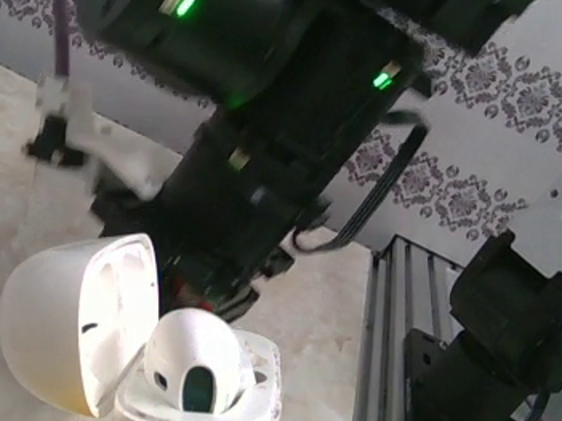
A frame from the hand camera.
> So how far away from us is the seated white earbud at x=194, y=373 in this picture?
7.0 cm
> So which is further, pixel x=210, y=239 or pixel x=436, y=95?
pixel x=436, y=95
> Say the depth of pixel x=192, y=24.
19.3 cm
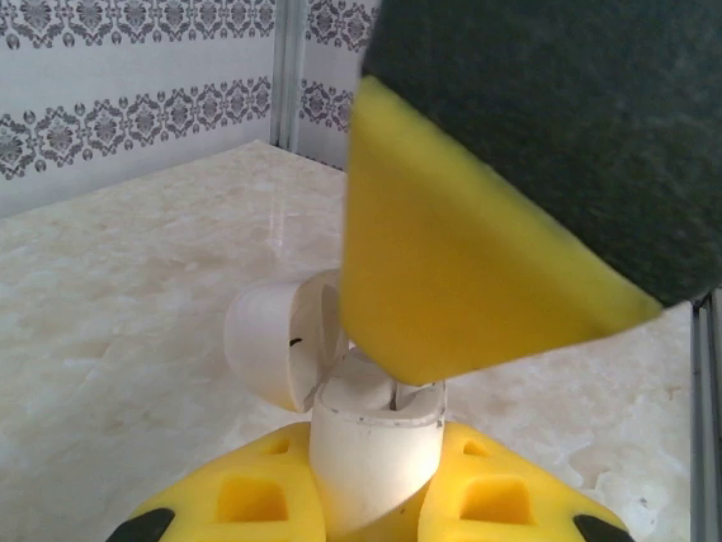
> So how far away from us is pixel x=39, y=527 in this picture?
28.5 cm
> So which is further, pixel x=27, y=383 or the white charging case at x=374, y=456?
pixel x=27, y=383
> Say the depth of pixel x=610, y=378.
47.0 cm
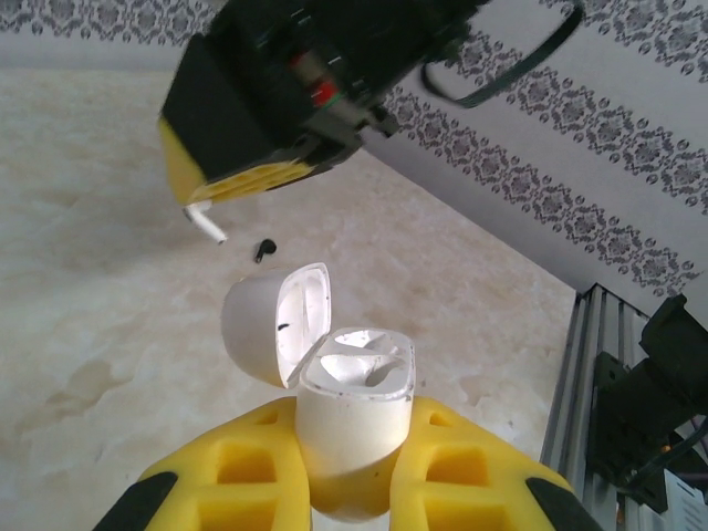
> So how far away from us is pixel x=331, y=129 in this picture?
16.7 cm
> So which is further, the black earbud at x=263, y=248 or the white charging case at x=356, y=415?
the black earbud
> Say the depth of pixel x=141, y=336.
30.4 cm
